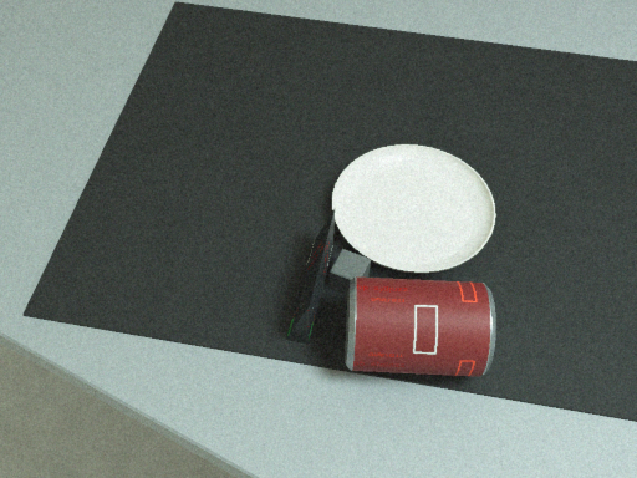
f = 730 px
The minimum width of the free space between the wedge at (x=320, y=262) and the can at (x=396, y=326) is 1.0in.
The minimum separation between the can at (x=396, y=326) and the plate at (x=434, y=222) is 1.2in.
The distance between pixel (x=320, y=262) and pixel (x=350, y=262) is 1.9in.
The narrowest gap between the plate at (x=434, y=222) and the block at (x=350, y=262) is 0.2in.
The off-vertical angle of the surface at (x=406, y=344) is 38°.
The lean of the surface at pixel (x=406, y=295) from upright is 81°.
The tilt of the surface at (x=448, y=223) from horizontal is 0°.
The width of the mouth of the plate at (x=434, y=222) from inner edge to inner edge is 5.9in.
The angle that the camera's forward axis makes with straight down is 36°.
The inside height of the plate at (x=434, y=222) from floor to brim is 0.6in.
